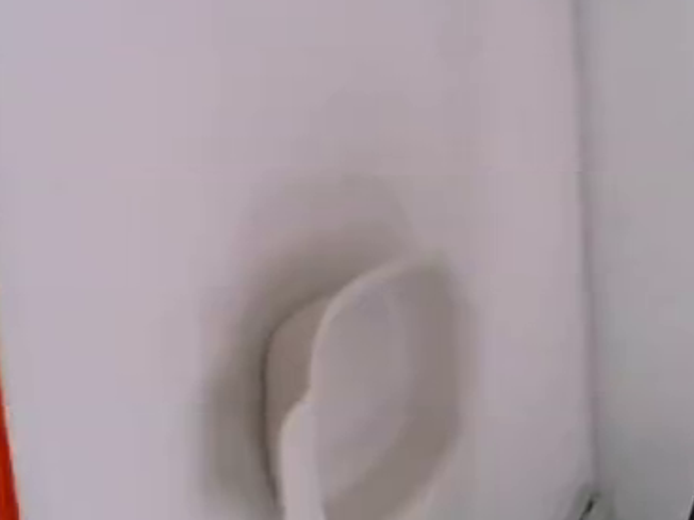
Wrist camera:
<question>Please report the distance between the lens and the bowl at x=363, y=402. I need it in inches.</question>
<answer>The depth is 17.7 inches.</answer>
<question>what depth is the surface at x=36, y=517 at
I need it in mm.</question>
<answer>That's 254 millimetres.</answer>
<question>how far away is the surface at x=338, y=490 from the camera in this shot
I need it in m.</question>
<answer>Depth: 0.417 metres.</answer>
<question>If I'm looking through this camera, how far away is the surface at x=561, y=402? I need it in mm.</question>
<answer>Looks like 886 millimetres.</answer>
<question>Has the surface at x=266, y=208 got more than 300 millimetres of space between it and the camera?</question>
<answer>yes</answer>
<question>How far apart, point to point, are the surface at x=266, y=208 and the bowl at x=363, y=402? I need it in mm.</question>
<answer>Best guess: 147 millimetres.</answer>
